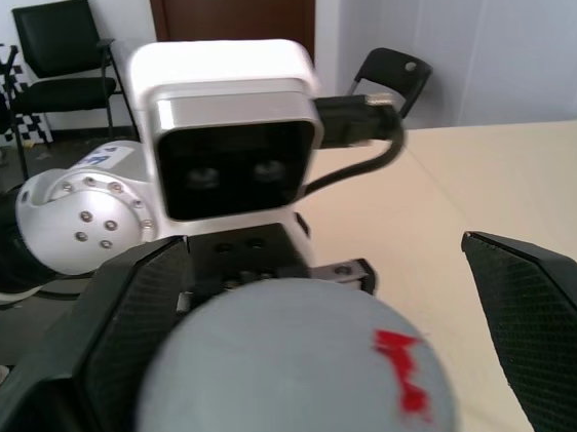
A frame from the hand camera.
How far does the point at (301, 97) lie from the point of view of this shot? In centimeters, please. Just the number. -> 10.8
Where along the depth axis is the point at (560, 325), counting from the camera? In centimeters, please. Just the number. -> 6.6
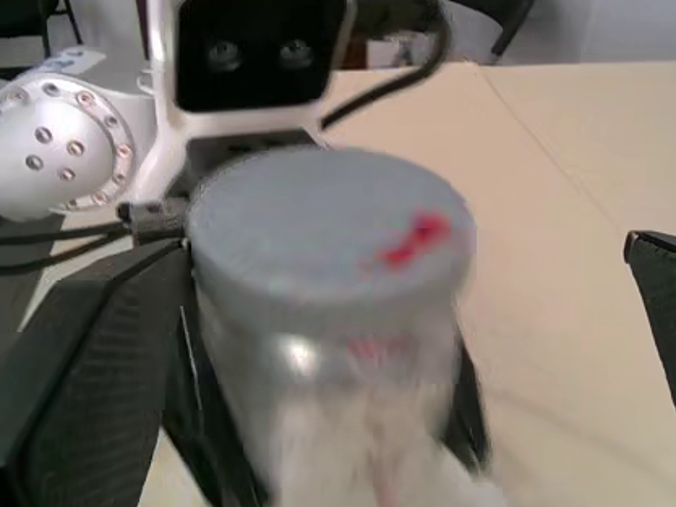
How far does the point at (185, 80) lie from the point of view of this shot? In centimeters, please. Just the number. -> 15.3
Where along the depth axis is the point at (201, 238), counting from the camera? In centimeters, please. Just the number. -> 10.2
